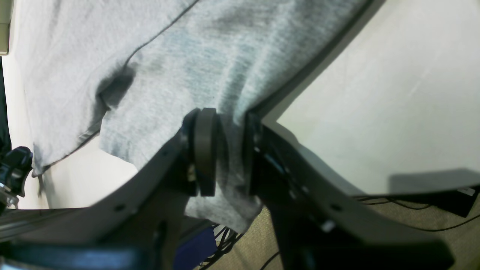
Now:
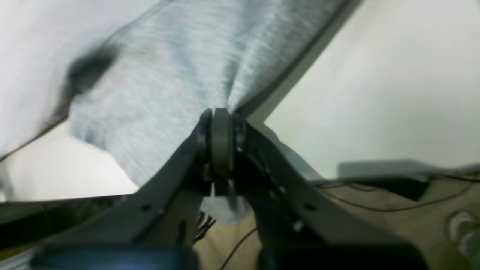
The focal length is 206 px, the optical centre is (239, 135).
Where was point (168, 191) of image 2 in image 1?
on the gripper
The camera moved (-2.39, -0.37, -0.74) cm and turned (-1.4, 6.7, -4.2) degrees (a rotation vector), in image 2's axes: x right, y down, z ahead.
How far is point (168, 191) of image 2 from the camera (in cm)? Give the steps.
Match in image 1: it moves with the camera, so can't triangulate
Depth by eye ≈ 6.4 cm
